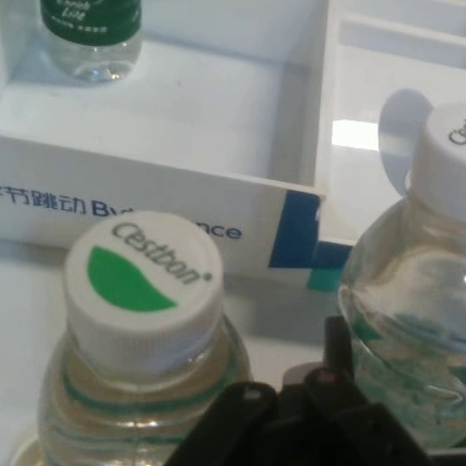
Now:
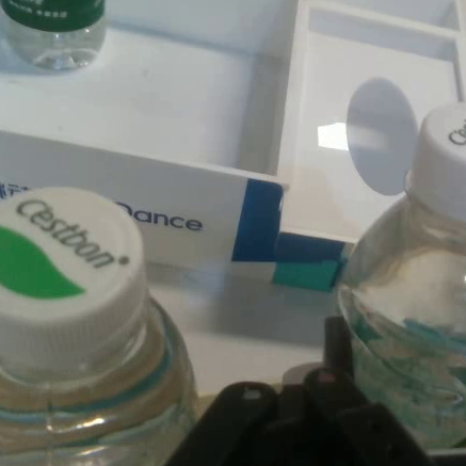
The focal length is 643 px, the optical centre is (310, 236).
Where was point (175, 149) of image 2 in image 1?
[209, 158]
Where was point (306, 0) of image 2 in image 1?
[336, 13]
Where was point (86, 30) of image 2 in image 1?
[124, 44]
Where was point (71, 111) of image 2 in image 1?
[111, 122]
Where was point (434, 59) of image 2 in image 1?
[460, 69]
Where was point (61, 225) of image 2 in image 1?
[152, 246]
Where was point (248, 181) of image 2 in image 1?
[287, 192]
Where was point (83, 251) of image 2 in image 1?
[173, 268]
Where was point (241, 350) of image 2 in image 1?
[278, 352]
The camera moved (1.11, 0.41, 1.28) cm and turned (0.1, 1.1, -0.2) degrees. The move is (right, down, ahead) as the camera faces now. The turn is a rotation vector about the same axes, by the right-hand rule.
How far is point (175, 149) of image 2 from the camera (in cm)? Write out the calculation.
Same point in image 1: (209, 158)
Lens distortion: small
Corrected for the turn = (209, 158) rotated by (-0.1, -1.1, 0.2) degrees = (197, 159)
Parallax in x = 197 − 175 = 22 px
Pixels from centre = 197 − 310 = -113 px
Depth = (focal length × move right − pixels from centre × move ahead) ÷ parallax = (643 × 1.11 − (-113) × 1.28) ÷ 22 = (713.73 − (-144.64)) ÷ 22 = 858.37 ÷ 22 = 39.0 cm
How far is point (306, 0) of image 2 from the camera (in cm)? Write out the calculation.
Same point in image 1: (336, 13)
Lens distortion: small
Corrected for the turn = (336, 13) rotated by (-0.1, -1.1, 0.2) degrees = (324, 14)
Parallax in x = 324 − 306 = 18 px
Pixels from centre = 324 − 310 = 14 px
Depth = (focal length × move right − pixels from centre × move ahead) ÷ parallax = (643 × 1.11 − 14 × 1.28) ÷ 18 = (713.73 − 17.92) ÷ 18 = 695.81 ÷ 18 = 38.7 cm
